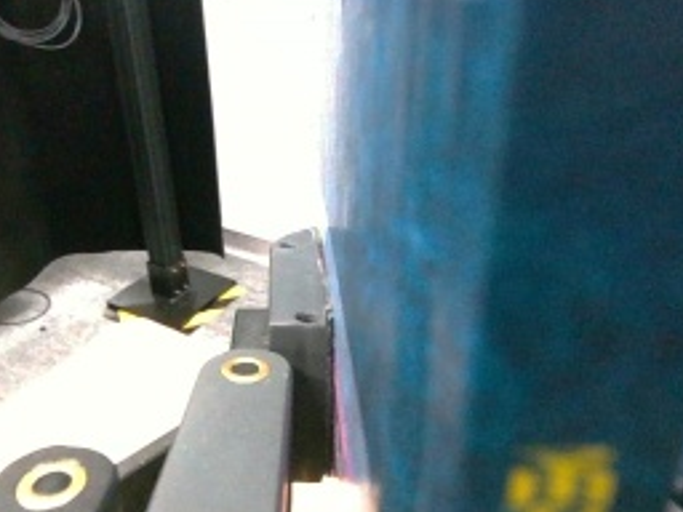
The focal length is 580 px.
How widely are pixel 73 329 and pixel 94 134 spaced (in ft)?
1.915

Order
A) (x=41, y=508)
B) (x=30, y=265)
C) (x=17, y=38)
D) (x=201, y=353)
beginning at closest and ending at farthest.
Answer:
(x=41, y=508)
(x=201, y=353)
(x=17, y=38)
(x=30, y=265)

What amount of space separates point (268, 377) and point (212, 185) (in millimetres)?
1614

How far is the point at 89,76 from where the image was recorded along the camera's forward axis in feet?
4.950

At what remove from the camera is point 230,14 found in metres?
1.634

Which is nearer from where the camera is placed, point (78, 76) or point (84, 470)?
point (84, 470)

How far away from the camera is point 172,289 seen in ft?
5.806

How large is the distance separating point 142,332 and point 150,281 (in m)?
1.136

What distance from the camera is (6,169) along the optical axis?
4.772ft

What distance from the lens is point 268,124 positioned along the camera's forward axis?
5.747 ft

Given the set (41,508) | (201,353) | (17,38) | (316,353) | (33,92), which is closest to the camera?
(41,508)

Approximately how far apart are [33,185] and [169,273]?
0.463 m

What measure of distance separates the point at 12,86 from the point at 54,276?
74.5 cm

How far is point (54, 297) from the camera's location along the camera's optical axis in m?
1.816

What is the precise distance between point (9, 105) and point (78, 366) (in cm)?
106.1

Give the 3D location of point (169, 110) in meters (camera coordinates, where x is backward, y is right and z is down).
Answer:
(-1.541, -0.473, -0.399)

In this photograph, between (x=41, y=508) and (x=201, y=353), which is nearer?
(x=41, y=508)

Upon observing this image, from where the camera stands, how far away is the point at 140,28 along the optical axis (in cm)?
139.6

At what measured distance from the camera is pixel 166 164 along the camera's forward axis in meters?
1.598

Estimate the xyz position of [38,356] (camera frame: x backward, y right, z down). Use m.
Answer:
(-1.570, -0.857, 0.284)

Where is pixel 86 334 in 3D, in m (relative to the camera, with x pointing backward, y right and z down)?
(-1.661, -0.757, 0.234)

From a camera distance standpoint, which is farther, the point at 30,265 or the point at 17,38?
the point at 30,265

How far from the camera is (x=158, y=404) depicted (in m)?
0.594
